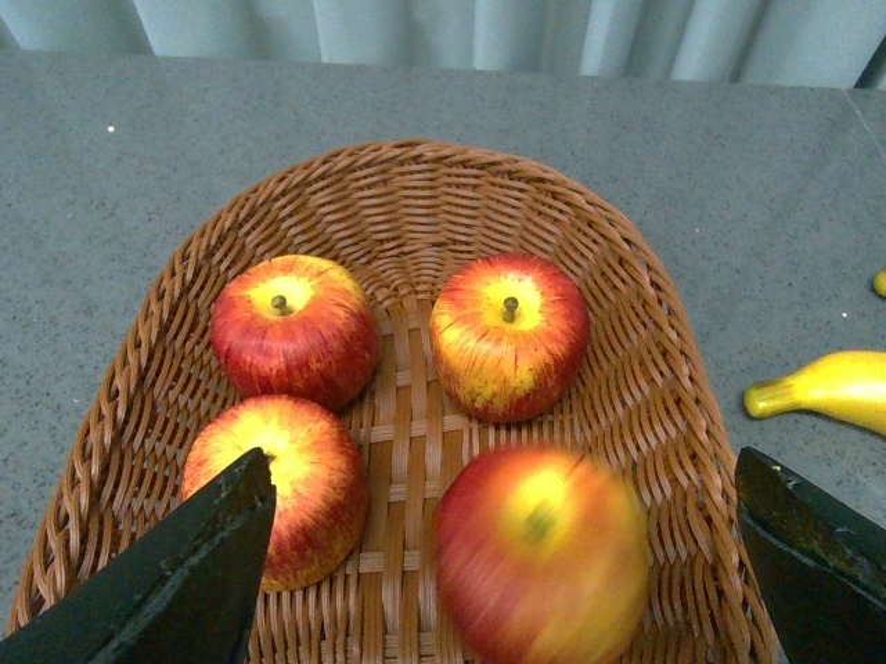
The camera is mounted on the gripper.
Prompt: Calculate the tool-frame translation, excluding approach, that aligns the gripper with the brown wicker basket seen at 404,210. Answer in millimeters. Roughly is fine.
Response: left 31, down 27

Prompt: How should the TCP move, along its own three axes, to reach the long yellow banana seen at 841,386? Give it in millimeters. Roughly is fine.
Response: right 185, down 84, forward 142

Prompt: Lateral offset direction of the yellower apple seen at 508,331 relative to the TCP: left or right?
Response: right

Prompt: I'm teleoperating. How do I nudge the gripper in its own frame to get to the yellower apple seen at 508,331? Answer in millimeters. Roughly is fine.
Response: right 18, down 40, forward 119

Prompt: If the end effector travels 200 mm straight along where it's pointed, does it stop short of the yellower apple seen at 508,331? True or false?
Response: false

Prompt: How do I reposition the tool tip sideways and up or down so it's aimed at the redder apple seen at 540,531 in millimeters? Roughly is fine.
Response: right 20, down 62

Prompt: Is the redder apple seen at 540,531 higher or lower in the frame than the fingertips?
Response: lower

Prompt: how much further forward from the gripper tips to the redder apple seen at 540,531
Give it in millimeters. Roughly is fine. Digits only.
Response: 36

